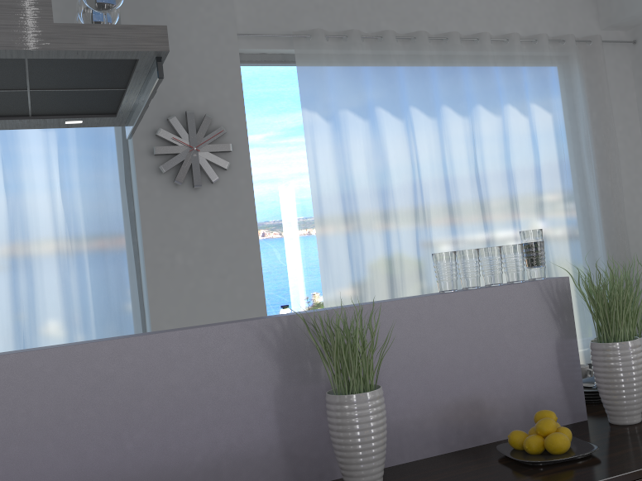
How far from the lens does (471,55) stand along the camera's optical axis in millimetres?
5736

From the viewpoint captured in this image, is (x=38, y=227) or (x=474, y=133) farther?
(x=474, y=133)

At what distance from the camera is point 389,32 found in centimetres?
541

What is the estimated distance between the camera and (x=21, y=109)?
2429 mm

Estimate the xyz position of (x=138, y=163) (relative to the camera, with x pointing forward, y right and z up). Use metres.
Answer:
(4.68, -1.15, 0.49)

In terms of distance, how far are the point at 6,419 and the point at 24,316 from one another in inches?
116

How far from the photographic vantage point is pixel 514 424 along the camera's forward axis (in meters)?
2.16

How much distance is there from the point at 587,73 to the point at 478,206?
65.5 inches

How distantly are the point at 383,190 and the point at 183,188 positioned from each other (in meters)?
1.46

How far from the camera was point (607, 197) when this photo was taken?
19.9ft

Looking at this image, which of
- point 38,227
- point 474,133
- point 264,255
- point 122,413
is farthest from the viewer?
point 474,133

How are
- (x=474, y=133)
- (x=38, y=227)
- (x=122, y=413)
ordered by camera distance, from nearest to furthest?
1. (x=122, y=413)
2. (x=38, y=227)
3. (x=474, y=133)

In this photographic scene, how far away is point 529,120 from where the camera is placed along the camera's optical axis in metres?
5.80

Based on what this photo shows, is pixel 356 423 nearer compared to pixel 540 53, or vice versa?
pixel 356 423

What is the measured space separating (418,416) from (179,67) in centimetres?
341

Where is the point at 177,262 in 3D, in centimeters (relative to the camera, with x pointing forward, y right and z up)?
(471, -91, -14)

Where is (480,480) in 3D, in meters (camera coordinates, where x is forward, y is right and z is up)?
(1.79, 0.39, -0.59)

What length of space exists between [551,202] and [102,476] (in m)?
4.84

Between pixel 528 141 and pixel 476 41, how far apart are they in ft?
2.97

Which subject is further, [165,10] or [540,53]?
[540,53]

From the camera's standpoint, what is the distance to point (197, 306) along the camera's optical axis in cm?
474

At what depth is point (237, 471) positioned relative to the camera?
73.5 inches

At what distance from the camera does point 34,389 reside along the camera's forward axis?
5.64 ft
